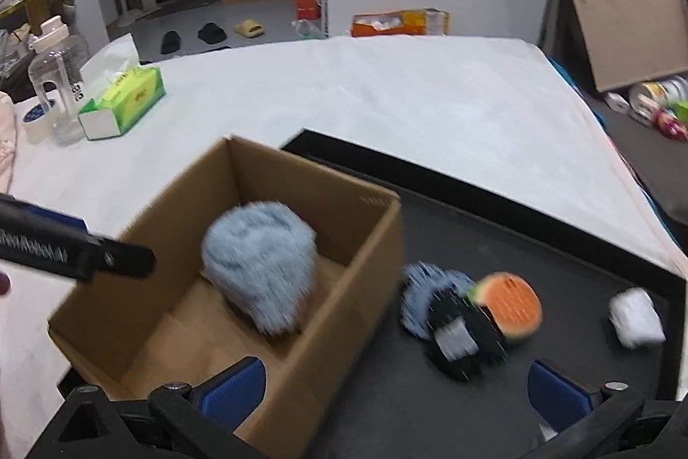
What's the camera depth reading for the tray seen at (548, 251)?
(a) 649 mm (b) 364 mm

b

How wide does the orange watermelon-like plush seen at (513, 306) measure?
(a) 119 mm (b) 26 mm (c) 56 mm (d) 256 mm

c

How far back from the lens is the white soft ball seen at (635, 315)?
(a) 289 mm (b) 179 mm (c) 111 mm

a

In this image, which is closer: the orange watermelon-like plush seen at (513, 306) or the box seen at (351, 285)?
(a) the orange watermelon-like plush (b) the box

b

